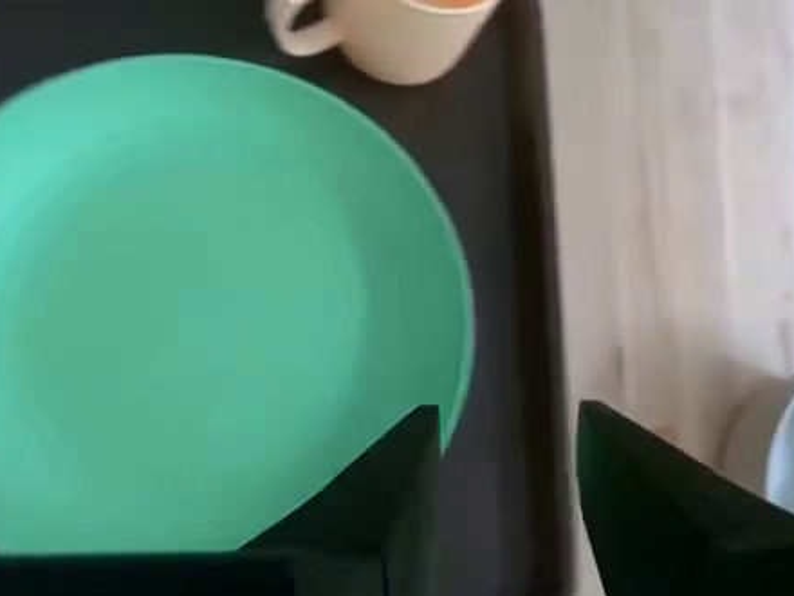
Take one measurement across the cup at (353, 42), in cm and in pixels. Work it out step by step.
True span ~ 9.2 cm
Edge pixels: (278, 42), (470, 42)
Span in the image = 470 - 278 = 192 px
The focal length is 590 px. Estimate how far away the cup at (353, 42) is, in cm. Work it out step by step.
Distance = focal length * true span / span in the image = 590 * 9.2 / 192 = 28.3 cm
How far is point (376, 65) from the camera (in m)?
0.305
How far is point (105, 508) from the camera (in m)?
0.262
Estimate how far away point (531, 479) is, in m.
0.342
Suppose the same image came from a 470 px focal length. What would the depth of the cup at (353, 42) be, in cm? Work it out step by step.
Distance = focal length * true span / span in the image = 470 * 9.2 / 192 = 22.5 cm
